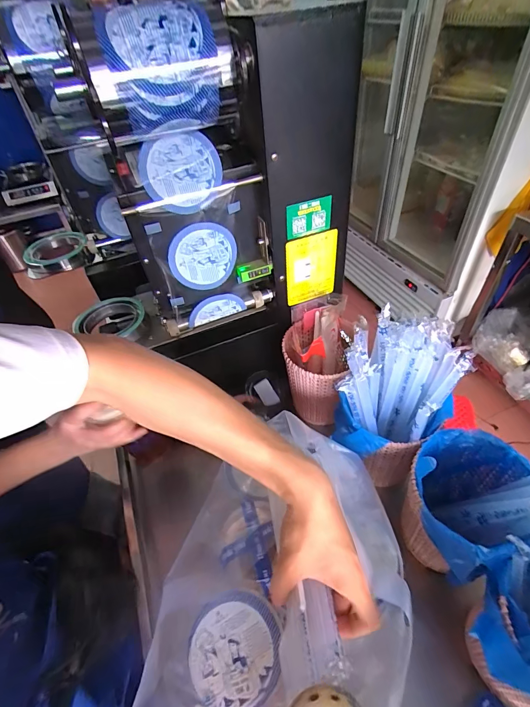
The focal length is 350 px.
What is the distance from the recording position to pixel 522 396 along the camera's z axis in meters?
1.41

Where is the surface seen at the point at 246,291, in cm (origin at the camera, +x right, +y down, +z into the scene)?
(-3.1, -10.5, 59.0)

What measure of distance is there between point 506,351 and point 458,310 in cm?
29.9

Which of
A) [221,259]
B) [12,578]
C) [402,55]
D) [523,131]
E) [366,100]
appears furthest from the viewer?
[366,100]

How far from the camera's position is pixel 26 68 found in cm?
49.6

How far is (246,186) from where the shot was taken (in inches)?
17.74

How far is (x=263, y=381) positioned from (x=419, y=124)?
1.48m

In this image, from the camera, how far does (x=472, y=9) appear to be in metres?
1.17

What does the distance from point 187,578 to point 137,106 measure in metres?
0.47

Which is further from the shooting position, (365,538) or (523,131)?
(523,131)

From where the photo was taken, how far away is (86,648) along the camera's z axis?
38.0cm

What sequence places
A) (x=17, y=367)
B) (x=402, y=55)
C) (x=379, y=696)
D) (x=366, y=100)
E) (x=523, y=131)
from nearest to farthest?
(x=17, y=367) → (x=379, y=696) → (x=523, y=131) → (x=402, y=55) → (x=366, y=100)

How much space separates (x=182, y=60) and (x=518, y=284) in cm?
188.4

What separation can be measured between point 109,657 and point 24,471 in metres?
0.25

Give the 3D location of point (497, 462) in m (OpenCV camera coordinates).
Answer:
(0.305, 0.144, 0.459)

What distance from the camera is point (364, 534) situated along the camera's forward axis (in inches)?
15.81

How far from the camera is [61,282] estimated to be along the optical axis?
80.2 cm

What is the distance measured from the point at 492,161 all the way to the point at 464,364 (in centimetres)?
111.2

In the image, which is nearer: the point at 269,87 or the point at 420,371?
the point at 269,87

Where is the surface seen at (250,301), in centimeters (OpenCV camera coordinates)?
(-2.3, -8.5, 57.6)

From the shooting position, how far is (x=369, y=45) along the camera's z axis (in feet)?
6.19

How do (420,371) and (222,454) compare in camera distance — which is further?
(420,371)

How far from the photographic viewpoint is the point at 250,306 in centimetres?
58.6
